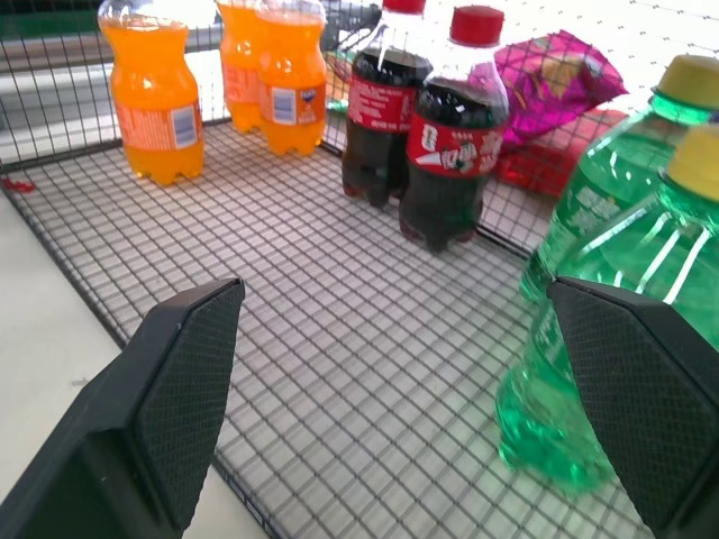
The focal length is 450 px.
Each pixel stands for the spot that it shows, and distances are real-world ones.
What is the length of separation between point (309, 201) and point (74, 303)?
18.9 cm

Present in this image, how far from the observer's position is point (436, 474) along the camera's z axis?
0.21m

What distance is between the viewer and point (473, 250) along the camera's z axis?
13.76 inches

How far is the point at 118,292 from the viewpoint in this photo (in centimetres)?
27.7

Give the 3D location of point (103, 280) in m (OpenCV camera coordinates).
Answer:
(-0.163, 0.007, 0.285)

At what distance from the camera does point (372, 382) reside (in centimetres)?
24.5

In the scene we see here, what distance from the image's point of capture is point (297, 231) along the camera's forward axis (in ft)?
1.13

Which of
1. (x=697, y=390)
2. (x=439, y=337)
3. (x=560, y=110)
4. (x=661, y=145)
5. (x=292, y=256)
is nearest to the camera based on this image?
(x=697, y=390)

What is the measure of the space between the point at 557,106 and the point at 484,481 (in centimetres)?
35.8

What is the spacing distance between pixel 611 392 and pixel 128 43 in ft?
1.14

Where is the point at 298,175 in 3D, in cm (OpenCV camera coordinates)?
(-5.3, -8.6, 41.1)

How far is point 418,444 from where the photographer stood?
21.9 centimetres

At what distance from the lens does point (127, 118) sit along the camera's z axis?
0.33 meters

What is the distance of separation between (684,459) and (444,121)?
242 millimetres

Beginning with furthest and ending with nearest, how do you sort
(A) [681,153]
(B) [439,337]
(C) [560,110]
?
(C) [560,110], (B) [439,337], (A) [681,153]

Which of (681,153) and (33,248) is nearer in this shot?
(681,153)

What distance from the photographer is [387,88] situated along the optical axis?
0.31 meters

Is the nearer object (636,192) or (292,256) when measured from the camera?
(636,192)

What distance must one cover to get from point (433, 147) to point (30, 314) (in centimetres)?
26.3

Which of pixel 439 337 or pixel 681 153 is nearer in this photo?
pixel 681 153

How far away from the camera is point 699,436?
60 mm

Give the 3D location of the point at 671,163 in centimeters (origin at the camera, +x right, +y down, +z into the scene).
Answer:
(9.6, -3.2, 13.5)

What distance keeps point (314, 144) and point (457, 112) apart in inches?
7.89
